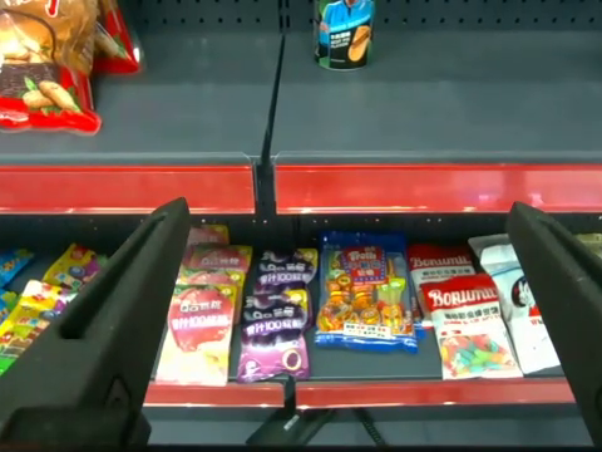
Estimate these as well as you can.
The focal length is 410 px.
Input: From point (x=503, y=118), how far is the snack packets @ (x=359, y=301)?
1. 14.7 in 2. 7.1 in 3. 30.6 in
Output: 1
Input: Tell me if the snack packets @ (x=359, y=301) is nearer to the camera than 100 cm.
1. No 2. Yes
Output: 2
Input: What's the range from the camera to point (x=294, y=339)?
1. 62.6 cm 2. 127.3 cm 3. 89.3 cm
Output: 1
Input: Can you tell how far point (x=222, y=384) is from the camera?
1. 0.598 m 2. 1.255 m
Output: 1
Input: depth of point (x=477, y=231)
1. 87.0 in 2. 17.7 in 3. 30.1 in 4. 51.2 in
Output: 3
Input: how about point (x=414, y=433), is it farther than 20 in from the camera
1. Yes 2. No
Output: 1
